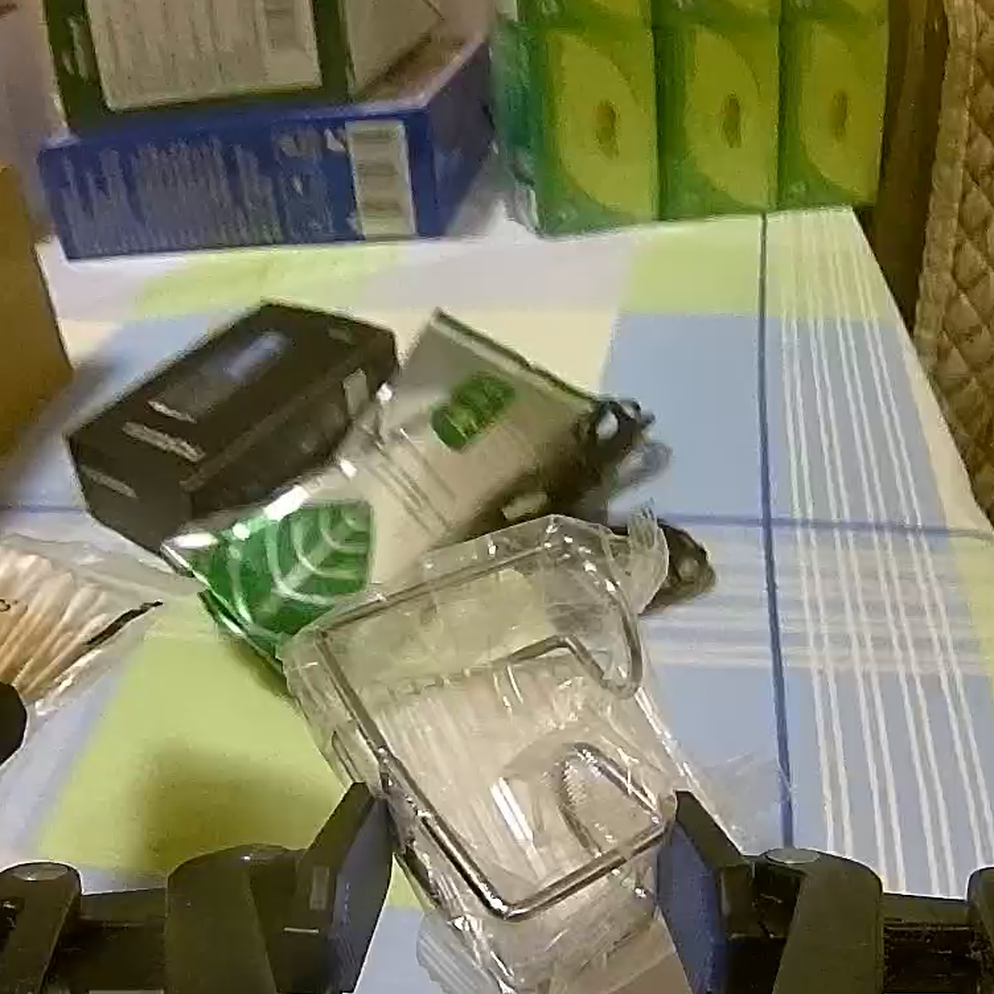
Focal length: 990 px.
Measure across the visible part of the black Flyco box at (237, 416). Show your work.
True span ~ 14.4 cm
Endpoints: (93, 514), (375, 325)
Span in the image = sqrt((375 - 93)**2 + (514 - 325)**2) = 339 px
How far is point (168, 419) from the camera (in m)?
0.371
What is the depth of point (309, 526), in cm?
32.3
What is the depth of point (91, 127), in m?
0.557
